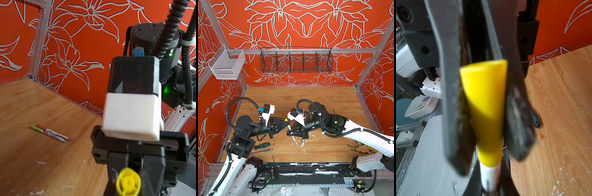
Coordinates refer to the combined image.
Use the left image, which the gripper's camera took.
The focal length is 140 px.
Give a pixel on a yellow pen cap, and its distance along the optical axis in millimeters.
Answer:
(128, 183), 77 millimeters

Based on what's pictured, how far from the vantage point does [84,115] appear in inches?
31.48

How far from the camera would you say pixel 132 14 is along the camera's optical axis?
68.3cm

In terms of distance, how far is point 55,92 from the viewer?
3.253 ft

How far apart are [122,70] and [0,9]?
773 millimetres

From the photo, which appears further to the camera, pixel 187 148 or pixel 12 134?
pixel 12 134

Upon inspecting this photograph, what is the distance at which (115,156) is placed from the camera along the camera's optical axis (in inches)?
5.35

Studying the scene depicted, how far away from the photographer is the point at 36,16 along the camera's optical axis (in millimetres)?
827

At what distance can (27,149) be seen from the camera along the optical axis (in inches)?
21.17

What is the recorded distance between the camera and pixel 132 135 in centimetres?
7.4

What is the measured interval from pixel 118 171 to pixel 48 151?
47.7 centimetres

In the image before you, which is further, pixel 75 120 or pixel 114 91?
pixel 75 120

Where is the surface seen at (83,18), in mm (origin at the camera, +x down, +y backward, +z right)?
(-392, -781, -68)

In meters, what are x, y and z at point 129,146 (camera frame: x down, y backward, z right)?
(0.043, -0.136, 0.031)

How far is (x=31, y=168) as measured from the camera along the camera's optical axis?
48.8 centimetres

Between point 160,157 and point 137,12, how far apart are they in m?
0.716

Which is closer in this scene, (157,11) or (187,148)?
(187,148)

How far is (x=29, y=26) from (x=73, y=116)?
19.43 inches
